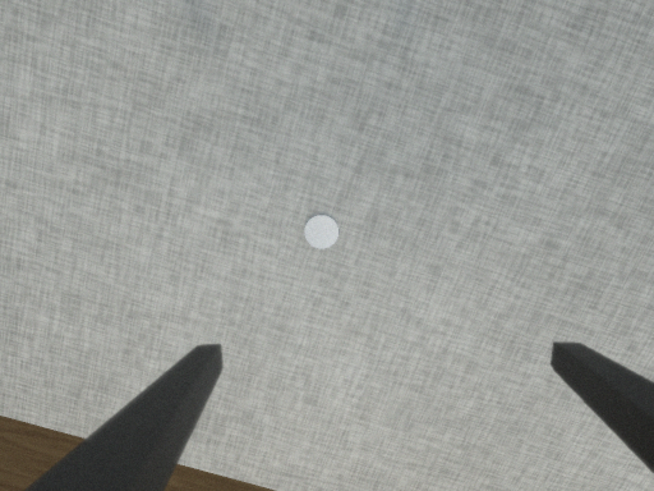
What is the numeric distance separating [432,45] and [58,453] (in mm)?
570

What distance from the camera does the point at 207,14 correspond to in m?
0.17

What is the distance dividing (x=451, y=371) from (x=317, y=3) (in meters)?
0.20

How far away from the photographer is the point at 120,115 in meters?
0.19

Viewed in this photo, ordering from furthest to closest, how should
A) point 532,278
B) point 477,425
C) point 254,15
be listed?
point 477,425 > point 532,278 > point 254,15

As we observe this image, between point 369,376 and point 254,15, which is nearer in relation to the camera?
point 254,15

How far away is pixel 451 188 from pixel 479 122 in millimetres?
34

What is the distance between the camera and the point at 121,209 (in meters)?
0.20

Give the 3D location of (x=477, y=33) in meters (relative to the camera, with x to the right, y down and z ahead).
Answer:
(0.069, -0.097, 0.174)

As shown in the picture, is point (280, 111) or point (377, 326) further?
point (377, 326)

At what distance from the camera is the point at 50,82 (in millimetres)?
183

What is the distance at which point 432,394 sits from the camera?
0.723 ft

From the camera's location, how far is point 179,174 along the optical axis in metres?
0.19

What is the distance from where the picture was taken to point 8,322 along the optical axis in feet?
0.70

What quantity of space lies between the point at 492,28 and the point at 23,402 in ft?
1.07

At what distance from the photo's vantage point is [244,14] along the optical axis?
0.17 meters

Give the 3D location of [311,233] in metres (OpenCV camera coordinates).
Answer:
(-0.008, -0.006, 0.196)
